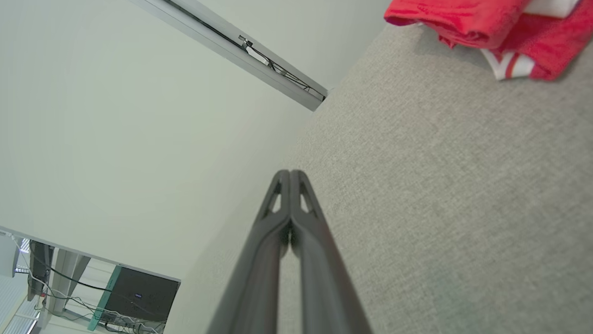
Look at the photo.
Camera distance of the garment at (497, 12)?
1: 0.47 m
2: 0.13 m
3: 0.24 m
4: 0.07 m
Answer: 2
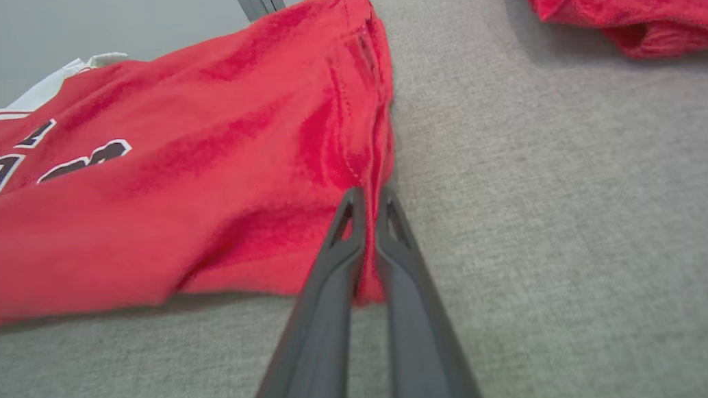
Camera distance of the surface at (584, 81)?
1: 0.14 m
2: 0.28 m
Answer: 1
